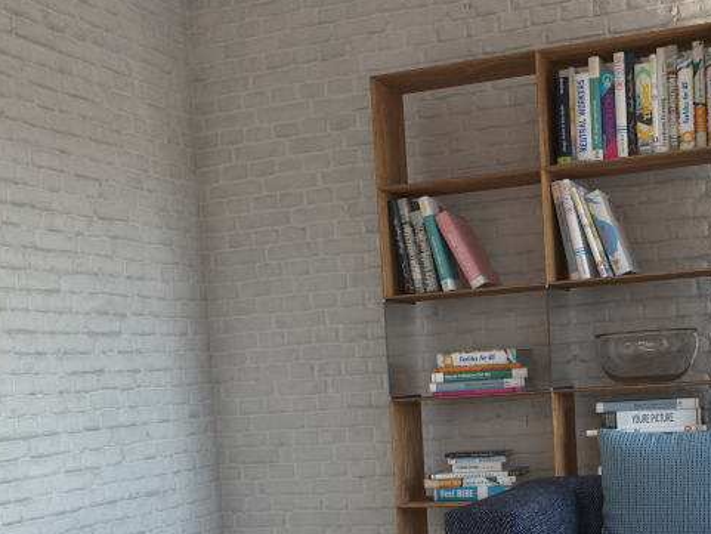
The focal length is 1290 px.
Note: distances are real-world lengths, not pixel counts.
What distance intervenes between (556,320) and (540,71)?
915mm

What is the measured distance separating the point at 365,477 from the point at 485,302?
0.92 metres

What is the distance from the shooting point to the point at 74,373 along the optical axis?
4.88 m

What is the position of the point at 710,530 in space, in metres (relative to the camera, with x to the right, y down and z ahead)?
(1.09, 0.80, 3.87)

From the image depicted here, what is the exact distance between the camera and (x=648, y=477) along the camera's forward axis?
157 inches

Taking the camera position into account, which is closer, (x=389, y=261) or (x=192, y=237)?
(x=389, y=261)

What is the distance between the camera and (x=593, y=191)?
4.93 metres

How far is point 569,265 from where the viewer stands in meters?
4.97

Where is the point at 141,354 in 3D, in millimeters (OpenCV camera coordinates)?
(-881, 358, 5334)

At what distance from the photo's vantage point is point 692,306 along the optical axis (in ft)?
16.7

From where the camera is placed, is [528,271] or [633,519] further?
[528,271]

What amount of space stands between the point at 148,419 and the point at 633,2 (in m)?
2.53

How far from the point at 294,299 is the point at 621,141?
5.32 ft

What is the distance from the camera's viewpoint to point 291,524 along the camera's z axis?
570 centimetres

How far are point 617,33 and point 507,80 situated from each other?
462 millimetres

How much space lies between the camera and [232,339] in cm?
586

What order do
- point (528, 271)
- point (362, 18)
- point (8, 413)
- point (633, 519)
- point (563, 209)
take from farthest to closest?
point (362, 18) → point (528, 271) → point (563, 209) → point (8, 413) → point (633, 519)

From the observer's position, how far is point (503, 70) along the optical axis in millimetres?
5225

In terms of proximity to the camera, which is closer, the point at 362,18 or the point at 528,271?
the point at 528,271

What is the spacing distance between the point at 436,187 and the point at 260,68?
44.6 inches

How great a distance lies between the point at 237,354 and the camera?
5.85 m

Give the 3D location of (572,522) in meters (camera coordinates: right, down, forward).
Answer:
(0.69, 0.80, 4.03)

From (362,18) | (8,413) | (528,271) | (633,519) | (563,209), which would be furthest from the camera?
(362,18)
